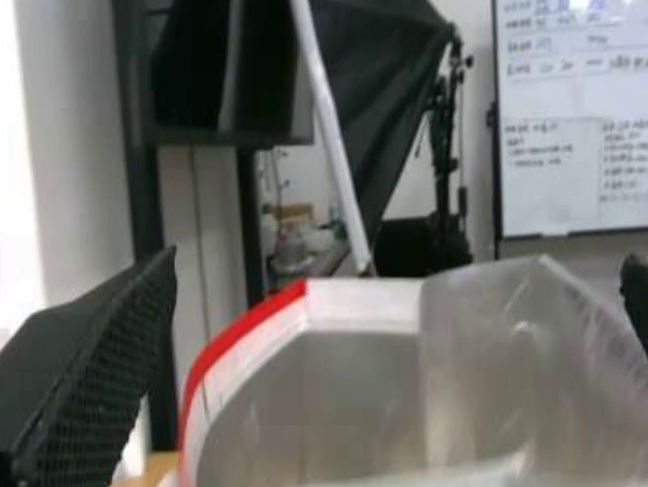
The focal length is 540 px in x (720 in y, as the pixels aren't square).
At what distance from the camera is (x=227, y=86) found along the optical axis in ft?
3.343

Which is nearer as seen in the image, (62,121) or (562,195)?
(62,121)

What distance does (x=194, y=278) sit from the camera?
3.634 ft

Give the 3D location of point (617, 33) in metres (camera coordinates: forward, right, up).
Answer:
(2.222, 1.275, 0.681)

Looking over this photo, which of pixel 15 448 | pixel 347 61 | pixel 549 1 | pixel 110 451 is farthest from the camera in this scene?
pixel 549 1

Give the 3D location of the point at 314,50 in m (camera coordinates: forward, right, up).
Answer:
(1.163, -0.020, 0.316)

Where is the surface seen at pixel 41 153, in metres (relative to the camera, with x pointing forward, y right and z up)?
(0.797, -0.413, 0.098)

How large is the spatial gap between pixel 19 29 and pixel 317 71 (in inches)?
22.67

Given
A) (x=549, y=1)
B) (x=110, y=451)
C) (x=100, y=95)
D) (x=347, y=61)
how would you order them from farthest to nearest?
(x=549, y=1)
(x=347, y=61)
(x=100, y=95)
(x=110, y=451)

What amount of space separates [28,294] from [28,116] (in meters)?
0.191

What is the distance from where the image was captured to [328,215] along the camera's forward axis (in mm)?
2681

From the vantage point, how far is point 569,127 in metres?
2.299

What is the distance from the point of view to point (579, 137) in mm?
2296

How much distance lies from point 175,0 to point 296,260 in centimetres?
119.4

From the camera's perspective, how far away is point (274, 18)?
4.049 feet

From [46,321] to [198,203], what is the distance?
1.065 metres

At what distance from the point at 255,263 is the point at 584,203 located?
1642 millimetres

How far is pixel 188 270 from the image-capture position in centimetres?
108.3

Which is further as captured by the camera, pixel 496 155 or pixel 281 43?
pixel 496 155

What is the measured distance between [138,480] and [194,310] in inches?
15.04

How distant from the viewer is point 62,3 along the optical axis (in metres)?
0.853

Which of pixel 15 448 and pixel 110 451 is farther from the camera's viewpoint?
pixel 110 451

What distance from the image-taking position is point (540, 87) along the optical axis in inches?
90.77
